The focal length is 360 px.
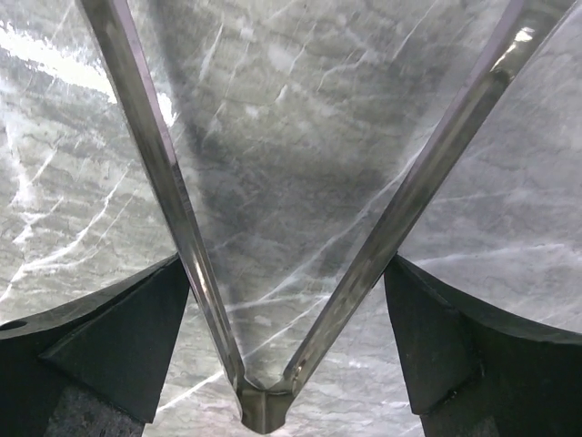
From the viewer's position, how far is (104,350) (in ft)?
0.282

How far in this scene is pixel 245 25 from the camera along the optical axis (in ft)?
0.339

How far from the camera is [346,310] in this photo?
0.153 metres

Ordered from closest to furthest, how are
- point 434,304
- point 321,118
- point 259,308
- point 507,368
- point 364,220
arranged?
point 507,368 → point 434,304 → point 321,118 → point 364,220 → point 259,308

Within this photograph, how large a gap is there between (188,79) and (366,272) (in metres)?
0.095

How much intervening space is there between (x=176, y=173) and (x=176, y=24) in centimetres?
4.7

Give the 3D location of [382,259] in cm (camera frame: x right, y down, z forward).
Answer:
(3.3, 1.7, 13.8)

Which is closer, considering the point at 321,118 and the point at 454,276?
the point at 321,118

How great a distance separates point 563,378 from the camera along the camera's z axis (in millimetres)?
50

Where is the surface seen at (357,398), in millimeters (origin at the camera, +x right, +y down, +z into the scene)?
(35, 106, 207)

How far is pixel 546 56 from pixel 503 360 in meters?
0.095

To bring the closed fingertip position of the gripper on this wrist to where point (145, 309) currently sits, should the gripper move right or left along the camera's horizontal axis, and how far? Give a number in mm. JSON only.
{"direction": "left", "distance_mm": 41}

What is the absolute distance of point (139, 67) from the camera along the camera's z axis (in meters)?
0.105

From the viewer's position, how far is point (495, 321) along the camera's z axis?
78mm

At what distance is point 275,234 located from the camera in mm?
144

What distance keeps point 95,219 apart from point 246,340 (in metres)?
0.090

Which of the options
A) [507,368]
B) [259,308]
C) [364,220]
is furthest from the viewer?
[259,308]

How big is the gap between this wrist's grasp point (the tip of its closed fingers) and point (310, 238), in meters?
0.015

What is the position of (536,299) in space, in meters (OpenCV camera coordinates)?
(0.110, 0.038, 0.164)

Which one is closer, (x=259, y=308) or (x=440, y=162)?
(x=440, y=162)

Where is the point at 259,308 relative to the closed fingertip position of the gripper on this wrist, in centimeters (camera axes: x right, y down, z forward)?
(-1.2, 2.4, 1.7)

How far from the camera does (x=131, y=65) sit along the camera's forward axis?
0.103 metres

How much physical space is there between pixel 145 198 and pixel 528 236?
15.2 cm

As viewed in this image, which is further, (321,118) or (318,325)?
(318,325)

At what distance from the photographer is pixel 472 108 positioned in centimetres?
11.2

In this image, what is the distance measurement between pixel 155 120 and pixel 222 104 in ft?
0.071

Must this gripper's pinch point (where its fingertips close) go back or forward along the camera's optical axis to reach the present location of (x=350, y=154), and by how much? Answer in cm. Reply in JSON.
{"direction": "back", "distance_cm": 2.4}
